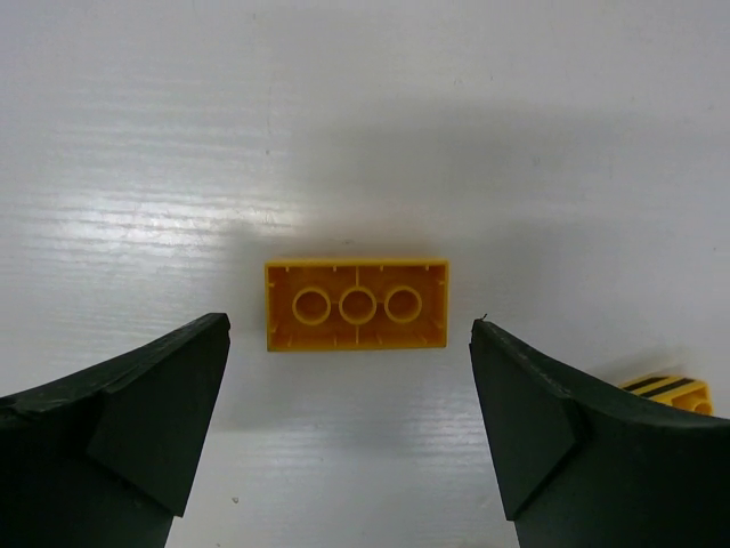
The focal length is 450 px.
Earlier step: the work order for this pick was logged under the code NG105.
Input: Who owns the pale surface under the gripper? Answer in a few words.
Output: Can't tell from the photo.
Input: Tell me the distance between the camera and the spot at x=431, y=178.
Output: 173 mm
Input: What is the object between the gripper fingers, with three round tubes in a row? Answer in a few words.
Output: An upside-down toy building brick
Input: How far back from the lens is the spot at x=533, y=506?
Output: 94 mm
Input: does the yellow-orange rectangular plastic brick seen at x=357, y=304 exceed 400 mm in distance from the camera
Output: no
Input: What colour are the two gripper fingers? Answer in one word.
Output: Black
Input: From the viewpoint of this shot, is the spot at x=215, y=241 under 400 mm away?
Output: yes
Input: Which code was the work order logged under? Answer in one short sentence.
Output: The work order was logged under the code NG105.
